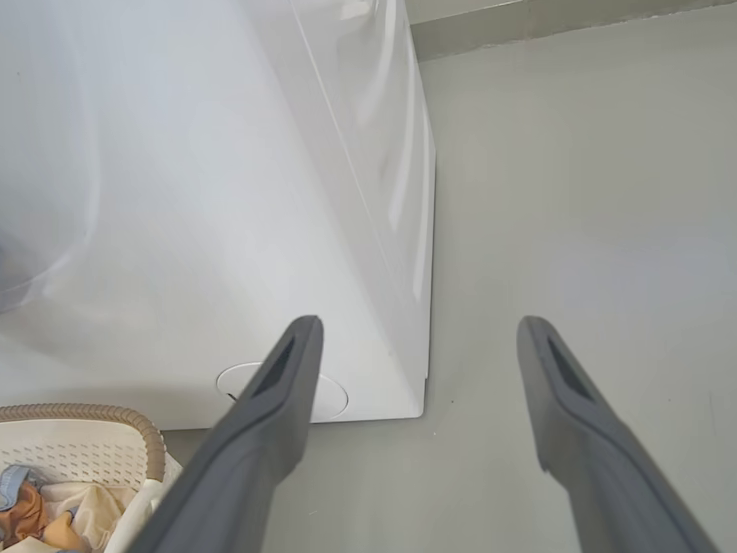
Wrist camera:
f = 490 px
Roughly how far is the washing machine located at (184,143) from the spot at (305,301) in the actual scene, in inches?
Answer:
around 4.6in
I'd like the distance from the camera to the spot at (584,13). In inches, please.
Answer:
around 29.8in
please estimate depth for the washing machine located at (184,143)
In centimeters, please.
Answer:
around 21.9cm
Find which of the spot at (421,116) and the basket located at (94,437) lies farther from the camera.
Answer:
the spot at (421,116)
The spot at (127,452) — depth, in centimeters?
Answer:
around 40.0cm
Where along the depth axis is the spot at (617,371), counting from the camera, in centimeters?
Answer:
around 40.3cm
